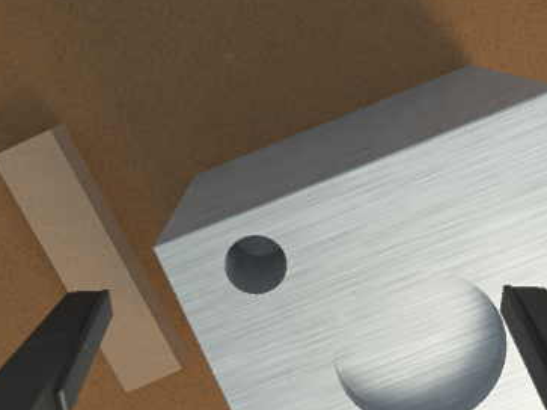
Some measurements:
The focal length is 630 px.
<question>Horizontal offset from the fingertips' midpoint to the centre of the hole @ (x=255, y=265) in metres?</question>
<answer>0.014m</answer>
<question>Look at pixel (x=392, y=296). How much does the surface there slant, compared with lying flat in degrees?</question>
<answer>0°</answer>
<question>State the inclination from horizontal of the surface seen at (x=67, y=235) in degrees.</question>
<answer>0°</answer>
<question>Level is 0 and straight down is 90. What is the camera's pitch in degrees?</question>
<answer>73°</answer>
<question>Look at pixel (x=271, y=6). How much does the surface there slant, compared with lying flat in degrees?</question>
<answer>0°</answer>
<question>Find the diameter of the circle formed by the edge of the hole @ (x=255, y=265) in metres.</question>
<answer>0.016m</answer>
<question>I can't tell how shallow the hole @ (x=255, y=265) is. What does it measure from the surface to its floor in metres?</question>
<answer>0.026m</answer>
